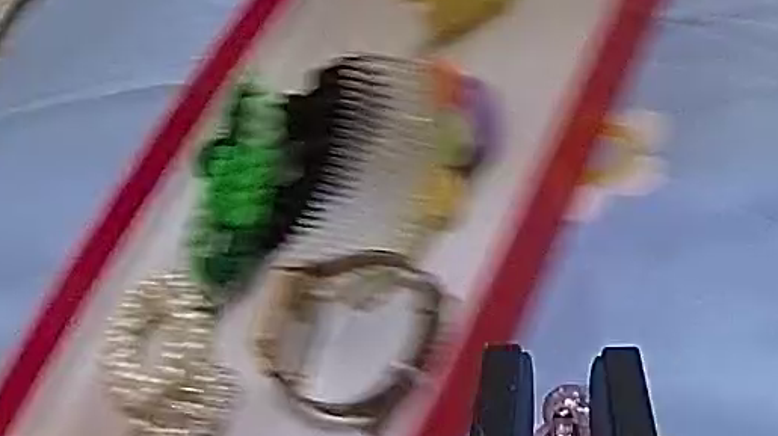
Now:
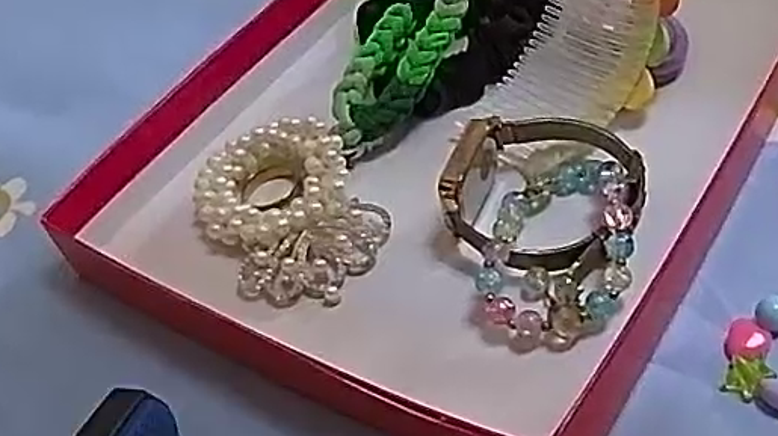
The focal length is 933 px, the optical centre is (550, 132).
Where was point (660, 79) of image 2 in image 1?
[466, 171]
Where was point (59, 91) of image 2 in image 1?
[9, 267]
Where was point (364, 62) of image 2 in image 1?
[208, 210]
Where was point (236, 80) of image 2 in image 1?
[123, 243]
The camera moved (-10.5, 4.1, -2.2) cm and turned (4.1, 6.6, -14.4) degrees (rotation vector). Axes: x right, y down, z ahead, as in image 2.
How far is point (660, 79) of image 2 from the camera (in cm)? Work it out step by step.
Same point in image 1: (466, 171)
Lens distortion: small
Corrected for the turn = (466, 171) rotated by (-4.1, -6.6, 14.4) degrees = (341, 203)
Disparity in x = 341 - 660 = -319 px
Pixels from centre = 341 - 550 = -209 px
Depth = (focal length * move right - pixels from centre * move ahead) / disparity = (933 * (-10.5) - (-209) * (-2.2)) / (-319) = (-9796.5 - 459.8) / (-319) = -10256.3 / (-319) = 32.2 cm
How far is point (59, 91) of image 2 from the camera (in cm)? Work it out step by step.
Same point in image 1: (9, 267)
Lens distortion: too large to triangulate
Depth ≈ 41.3 cm
